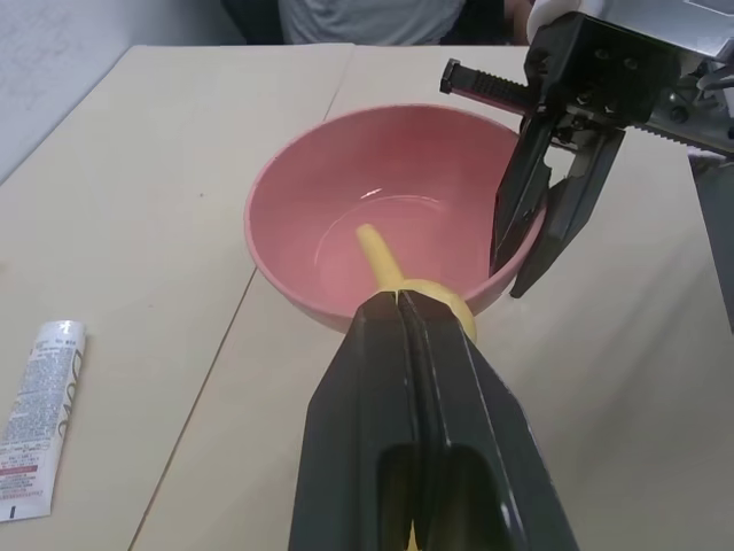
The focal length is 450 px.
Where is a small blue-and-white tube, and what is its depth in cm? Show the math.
Position in the image: (36, 418)
Edges: (9, 415), (67, 427)
Apparent span = √((67 − 9)² + (427 − 415)²) = 59 px
Real span ≈ 4.1 cm
Depth = focal length × real span ÷ apparent span = 450 × 4.1 ÷ 59 = 31.3 cm
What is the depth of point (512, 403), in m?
0.063
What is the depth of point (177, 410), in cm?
32.8
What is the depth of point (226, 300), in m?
0.381
